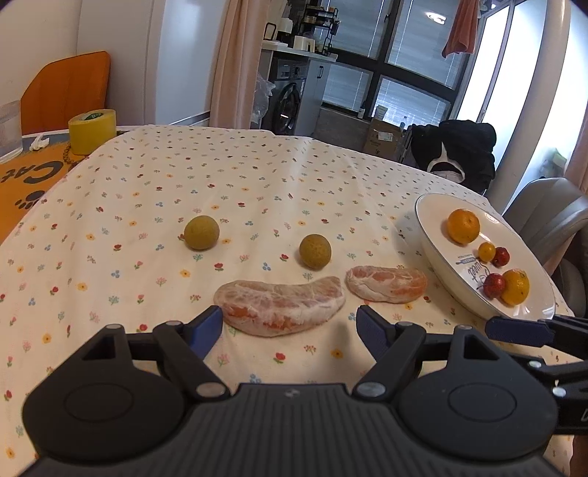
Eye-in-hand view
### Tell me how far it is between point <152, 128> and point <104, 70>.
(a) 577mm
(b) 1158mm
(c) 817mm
(a)

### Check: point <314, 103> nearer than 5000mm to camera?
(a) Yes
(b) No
(a)

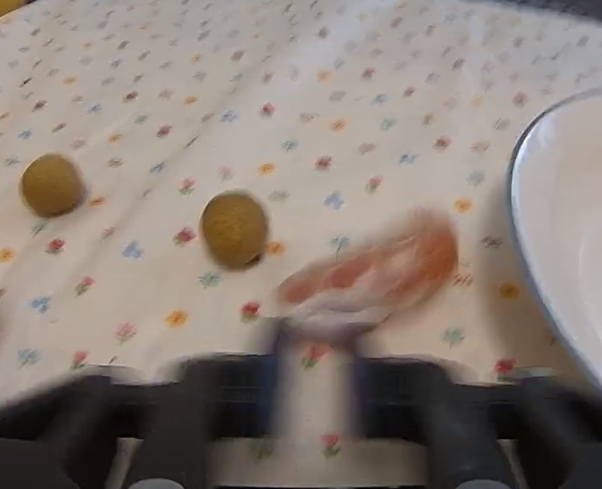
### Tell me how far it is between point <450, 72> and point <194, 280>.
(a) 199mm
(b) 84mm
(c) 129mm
(a)

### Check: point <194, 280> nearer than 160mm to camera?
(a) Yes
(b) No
(b)

